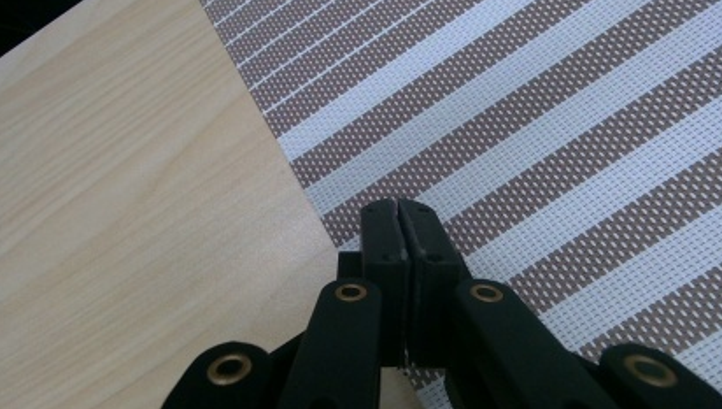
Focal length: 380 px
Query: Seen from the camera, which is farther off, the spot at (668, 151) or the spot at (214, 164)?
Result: The spot at (214, 164)
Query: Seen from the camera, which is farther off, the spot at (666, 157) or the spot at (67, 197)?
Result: The spot at (67, 197)
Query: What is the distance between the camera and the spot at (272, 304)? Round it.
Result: 12 cm
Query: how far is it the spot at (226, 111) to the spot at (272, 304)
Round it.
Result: 7 cm
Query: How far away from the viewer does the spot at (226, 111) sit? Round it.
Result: 14 cm
